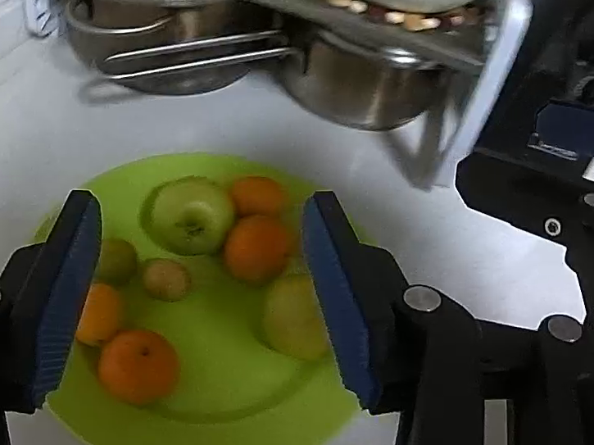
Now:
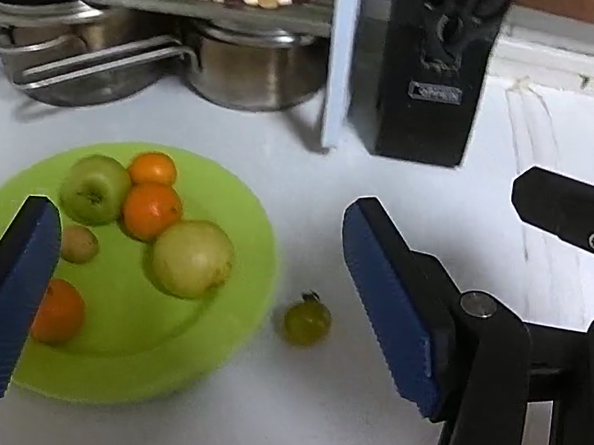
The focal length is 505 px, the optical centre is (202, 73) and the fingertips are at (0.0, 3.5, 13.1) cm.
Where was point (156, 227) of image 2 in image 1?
[264, 270]
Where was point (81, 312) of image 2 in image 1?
[173, 366]
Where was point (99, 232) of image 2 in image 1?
[191, 265]
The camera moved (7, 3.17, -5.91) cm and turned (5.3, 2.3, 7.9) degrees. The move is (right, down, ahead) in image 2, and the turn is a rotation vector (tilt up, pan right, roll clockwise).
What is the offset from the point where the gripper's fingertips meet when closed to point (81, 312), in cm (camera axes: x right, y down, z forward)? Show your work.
In image 1: (173, 366)
Lens distortion: too large to triangulate
Estimated depth ≈ 26.6 cm
Right of the camera ≈ -7.1 cm
Down from the camera ≈ 14.0 cm
From the fingertips = (right, down, depth) - fingertips = (-7.1, 14.0, 26.6) - (0.0, 3.5, 13.1) = (-7.1, 10.5, 13.5) cm
Between the fingers? no
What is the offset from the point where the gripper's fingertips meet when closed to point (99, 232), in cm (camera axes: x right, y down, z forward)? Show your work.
In image 1: (191, 265)
Lens distortion: small
With the camera's turn undone = (191, 265) rotated by (-5.3, -2.3, -7.9) degrees = (201, 322)
Parallax in x = 201 - 99 = 102 px
Pixels from centre = 201 - 202 = -1 px
Depth = (focal length * move right - pixels from centre * move ahead) / parallax = (505 * 7 - (-1) * (-5.91)) / 102 = (3535 - 5.91) / 102 = 3529.09 / 102 = 34.6 cm
Right of the camera ≈ -7.4 cm
Down from the camera ≈ 11.4 cm
From the fingertips = (right, down, depth) - fingertips = (-7.4, 11.4, 34.6) - (0.0, 3.5, 13.1) = (-7.4, 7.9, 21.5) cm
Between the fingers? no
